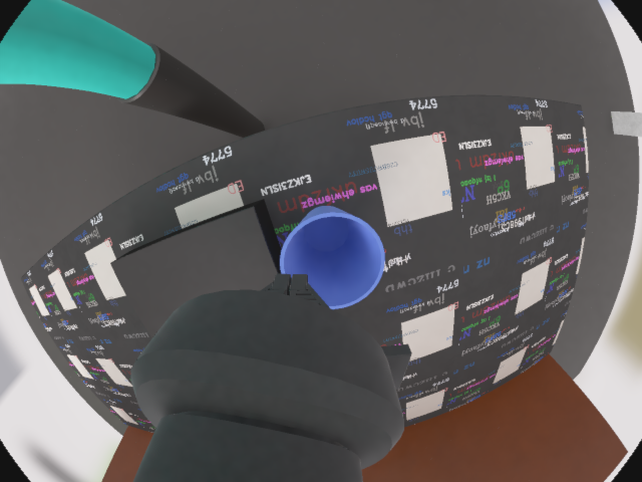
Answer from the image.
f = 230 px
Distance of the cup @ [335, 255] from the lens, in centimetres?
Close to 27.0 centimetres.
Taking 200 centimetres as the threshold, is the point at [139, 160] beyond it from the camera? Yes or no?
No
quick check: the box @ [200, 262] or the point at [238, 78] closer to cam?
That's the box @ [200, 262].
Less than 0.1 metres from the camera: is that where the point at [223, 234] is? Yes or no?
No
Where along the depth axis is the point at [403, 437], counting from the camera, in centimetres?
Depth: 44.2 centimetres.
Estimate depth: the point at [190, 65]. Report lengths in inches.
Looks like 28.4 inches.
